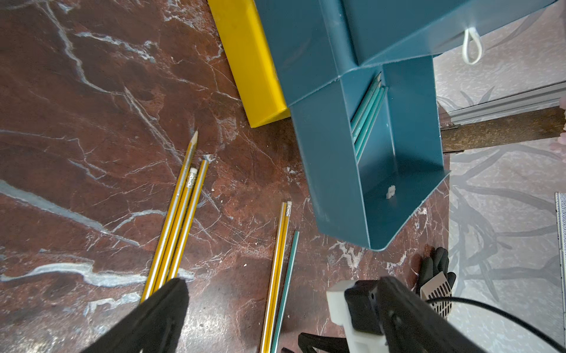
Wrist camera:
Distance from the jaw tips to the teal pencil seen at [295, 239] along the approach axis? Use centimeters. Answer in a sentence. The along-axis distance from the fingertips to the teal pencil seen at [295, 239] works out to 14.6 cm.
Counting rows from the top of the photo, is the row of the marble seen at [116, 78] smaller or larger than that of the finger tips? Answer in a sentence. The row number is smaller for the marble seen at [116, 78].
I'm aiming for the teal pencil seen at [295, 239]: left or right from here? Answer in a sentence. To grasp the teal pencil seen at [295, 239], the jaws have to slide right.
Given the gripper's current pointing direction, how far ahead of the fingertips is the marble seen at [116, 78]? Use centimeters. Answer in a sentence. Along the tool axis, the marble seen at [116, 78] sits beyond the tool tip by 13.2 cm.
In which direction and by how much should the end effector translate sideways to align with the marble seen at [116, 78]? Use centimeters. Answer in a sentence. Lining my fingers up with the marble seen at [116, 78] takes a sideways move of 14.7 cm to the left.
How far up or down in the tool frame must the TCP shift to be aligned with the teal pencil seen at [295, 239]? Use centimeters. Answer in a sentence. In the gripper's frame, the vertical correction needed to align with the teal pencil seen at [295, 239] is 11.0 cm down.
